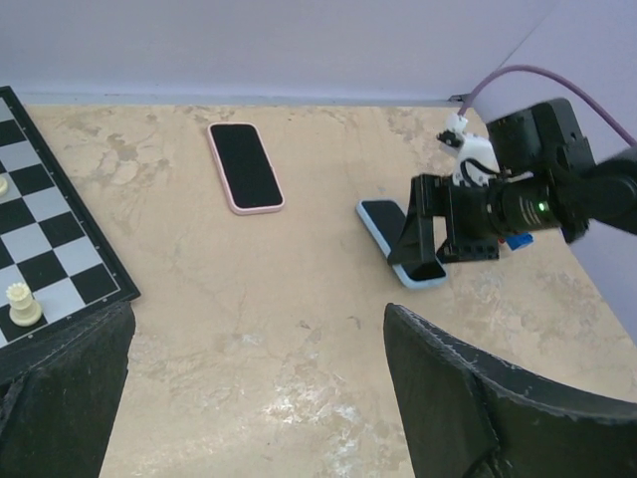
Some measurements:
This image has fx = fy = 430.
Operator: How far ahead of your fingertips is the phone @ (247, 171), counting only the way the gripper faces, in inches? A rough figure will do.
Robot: 15 inches
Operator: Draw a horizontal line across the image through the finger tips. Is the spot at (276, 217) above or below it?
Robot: above
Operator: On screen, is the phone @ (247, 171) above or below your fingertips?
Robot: above
